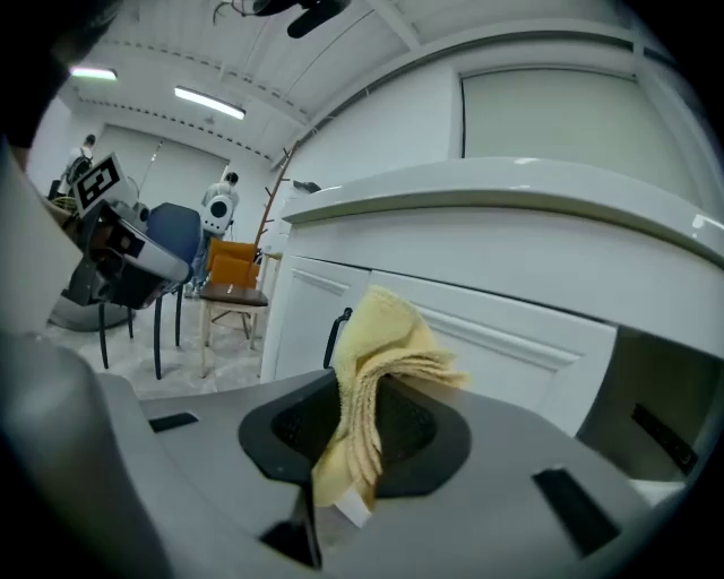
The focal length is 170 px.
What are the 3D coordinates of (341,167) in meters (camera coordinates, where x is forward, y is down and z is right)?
(1.306, -1.024, -0.176)

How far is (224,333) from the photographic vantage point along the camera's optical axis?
108.3 centimetres

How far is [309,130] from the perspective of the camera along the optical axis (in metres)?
2.084

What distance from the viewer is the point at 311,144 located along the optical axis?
2.088m

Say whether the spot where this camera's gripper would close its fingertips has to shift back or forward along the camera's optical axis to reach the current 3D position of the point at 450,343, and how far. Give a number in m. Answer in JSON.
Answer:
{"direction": "forward", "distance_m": 0.056}

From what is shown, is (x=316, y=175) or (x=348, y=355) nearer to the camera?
(x=348, y=355)

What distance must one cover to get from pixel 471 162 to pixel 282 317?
484 mm

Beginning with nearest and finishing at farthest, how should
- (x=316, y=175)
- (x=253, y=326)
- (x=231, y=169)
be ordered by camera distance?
(x=253, y=326), (x=316, y=175), (x=231, y=169)

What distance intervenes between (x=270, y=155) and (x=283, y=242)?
3626 mm

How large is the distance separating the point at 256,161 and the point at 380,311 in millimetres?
4935

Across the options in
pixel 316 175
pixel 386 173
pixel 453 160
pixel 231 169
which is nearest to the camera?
pixel 453 160

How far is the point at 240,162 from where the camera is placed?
9.532ft

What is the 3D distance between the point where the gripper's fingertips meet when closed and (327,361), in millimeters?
164

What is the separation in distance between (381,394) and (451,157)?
3.443 ft

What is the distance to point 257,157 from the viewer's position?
10.222 ft

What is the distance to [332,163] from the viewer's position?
1449 millimetres

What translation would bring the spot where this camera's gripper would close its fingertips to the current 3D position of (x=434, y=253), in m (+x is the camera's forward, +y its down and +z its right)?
(0.079, -0.090, 0.092)

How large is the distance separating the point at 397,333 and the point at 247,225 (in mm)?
4467

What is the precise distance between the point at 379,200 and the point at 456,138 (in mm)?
1011

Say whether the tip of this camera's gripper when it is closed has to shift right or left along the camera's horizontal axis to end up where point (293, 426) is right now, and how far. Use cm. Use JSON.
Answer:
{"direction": "left", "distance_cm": 2.2}

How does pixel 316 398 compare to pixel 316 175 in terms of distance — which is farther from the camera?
pixel 316 175

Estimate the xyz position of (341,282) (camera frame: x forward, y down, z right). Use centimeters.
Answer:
(28.9, -0.6, -3.5)

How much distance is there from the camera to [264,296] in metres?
0.884

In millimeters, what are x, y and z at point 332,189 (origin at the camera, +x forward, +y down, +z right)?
(295, -182, -55)

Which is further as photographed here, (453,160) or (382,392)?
(453,160)

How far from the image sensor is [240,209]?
10.557 ft

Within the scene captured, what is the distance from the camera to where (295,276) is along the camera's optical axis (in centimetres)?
40.1
